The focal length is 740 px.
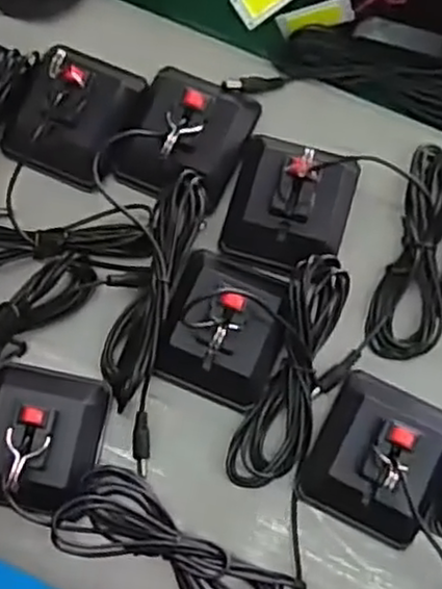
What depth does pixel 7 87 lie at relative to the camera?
1.431ft

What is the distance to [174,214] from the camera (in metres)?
0.418

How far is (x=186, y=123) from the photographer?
0.426 metres

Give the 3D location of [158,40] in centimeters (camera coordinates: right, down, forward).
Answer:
(-4.1, -15.9, 47.8)

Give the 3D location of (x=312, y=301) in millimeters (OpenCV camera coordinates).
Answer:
(50, 5, 419)

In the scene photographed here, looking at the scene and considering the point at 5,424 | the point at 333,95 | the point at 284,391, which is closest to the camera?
the point at 5,424

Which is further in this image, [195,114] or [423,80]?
[423,80]

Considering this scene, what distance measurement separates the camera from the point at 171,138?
0.412 meters

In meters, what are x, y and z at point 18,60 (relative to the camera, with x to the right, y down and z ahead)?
(-0.121, -0.138, 0.439)

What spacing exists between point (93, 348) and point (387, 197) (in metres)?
0.196

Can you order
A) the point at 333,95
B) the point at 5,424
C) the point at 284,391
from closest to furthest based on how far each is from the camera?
the point at 5,424 < the point at 284,391 < the point at 333,95

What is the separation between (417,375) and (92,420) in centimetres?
18.5

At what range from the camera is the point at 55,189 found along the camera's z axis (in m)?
0.444

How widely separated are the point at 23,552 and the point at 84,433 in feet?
0.267

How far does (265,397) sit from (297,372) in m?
0.023

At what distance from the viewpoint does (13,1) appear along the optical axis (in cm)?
47.2

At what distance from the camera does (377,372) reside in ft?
1.392

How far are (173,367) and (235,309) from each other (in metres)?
0.047

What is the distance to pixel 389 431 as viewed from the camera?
385 millimetres

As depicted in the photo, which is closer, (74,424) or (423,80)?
(74,424)

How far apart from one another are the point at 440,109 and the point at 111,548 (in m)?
0.331

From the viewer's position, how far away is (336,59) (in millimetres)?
475

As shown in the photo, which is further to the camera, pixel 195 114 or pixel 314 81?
pixel 314 81
